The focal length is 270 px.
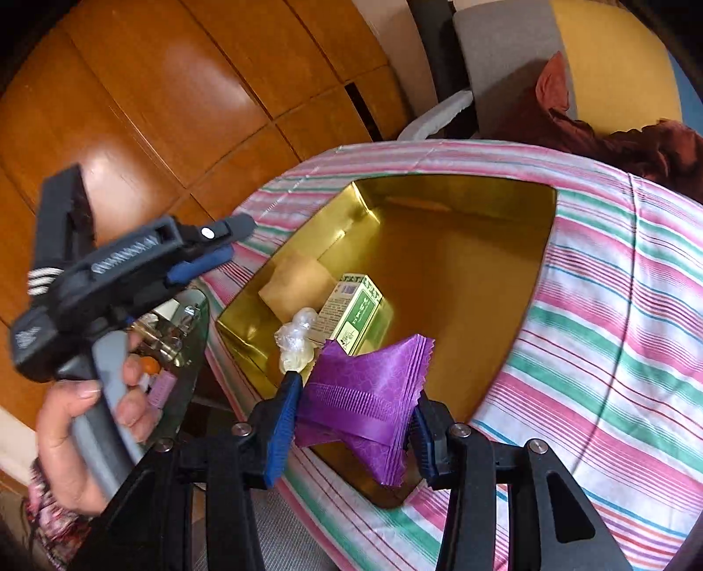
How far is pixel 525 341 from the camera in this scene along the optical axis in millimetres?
168

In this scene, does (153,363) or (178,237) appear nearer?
(178,237)

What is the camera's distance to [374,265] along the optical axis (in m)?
0.30

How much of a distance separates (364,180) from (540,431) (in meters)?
0.35

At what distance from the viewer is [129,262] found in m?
0.09

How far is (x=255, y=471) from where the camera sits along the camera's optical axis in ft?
0.20

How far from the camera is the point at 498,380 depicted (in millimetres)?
163

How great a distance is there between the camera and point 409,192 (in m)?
0.32

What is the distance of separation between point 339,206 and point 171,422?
1.325ft

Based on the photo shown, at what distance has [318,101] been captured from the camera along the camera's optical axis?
2.726 ft

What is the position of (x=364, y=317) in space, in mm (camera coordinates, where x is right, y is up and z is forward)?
(14, -10, 238)

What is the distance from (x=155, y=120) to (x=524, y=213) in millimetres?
938

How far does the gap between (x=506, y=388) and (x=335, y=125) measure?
1117mm

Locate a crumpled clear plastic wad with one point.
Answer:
(298, 338)

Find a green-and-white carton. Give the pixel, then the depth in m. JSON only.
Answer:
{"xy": [356, 312], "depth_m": 0.230}

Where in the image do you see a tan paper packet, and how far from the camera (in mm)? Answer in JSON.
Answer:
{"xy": [295, 285], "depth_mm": 258}

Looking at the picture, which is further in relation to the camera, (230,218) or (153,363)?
(153,363)

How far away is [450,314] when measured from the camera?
0.707 feet

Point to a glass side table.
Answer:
(193, 352)

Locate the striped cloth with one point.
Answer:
(615, 329)

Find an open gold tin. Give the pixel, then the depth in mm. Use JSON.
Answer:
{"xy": [461, 184], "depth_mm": 253}

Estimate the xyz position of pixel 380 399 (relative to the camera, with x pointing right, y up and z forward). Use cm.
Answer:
(1.1, -3.3, 9.1)

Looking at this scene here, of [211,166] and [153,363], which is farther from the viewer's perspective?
[211,166]
